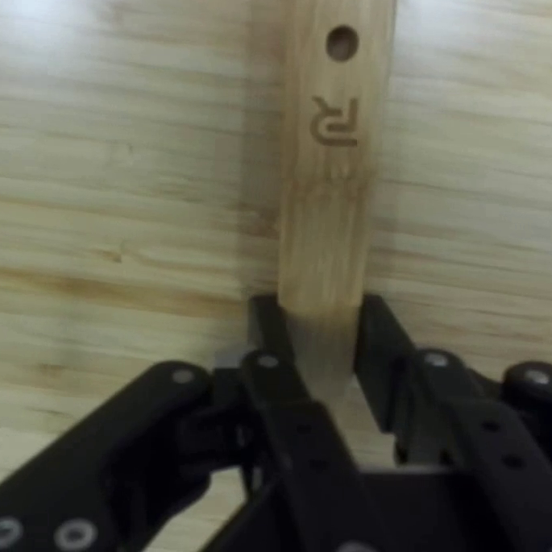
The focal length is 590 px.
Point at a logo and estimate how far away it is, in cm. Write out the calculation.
Position in the image: (338, 127)
Endpoints: (311, 121), (356, 121)
Span in the image = 356 - 311 = 45 px
Physical span ~ 1.0 cm
Depth = focal length * physical span / span in the image = 590 * 1.0 / 45 = 13.1 cm
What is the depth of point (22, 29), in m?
0.154
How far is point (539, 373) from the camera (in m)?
0.120
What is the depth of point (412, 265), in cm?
17.2
